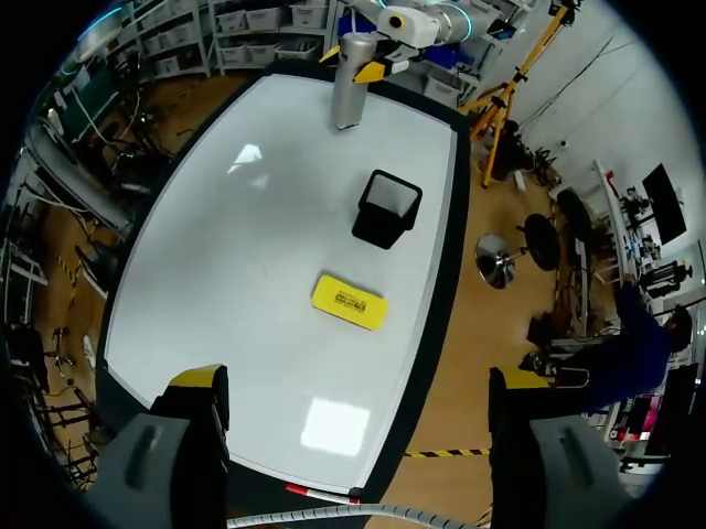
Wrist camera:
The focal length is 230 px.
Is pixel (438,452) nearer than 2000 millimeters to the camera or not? yep
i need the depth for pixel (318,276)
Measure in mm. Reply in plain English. From where the picture was taken, pixel (318,276) is about 365 millimeters away.
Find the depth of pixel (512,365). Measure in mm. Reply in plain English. As far as I can tell, pixel (512,365) is 1231 millimeters from the camera.
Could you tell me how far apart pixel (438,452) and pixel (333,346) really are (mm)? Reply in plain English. The real-world distance between pixel (438,452) and pixel (333,346) is approximately 1295 millimeters.
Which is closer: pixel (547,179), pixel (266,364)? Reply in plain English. Depth-wise, of pixel (547,179) and pixel (266,364), the nearer is pixel (266,364).
